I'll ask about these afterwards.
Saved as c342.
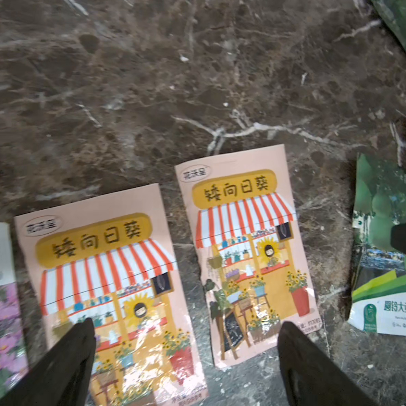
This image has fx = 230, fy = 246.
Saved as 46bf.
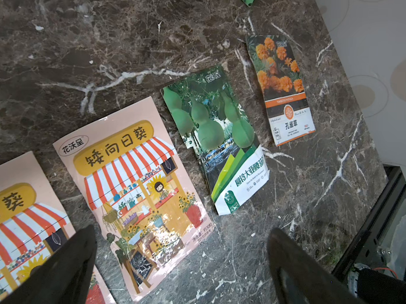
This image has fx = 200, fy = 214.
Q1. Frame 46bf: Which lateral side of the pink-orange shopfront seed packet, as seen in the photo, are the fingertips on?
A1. right

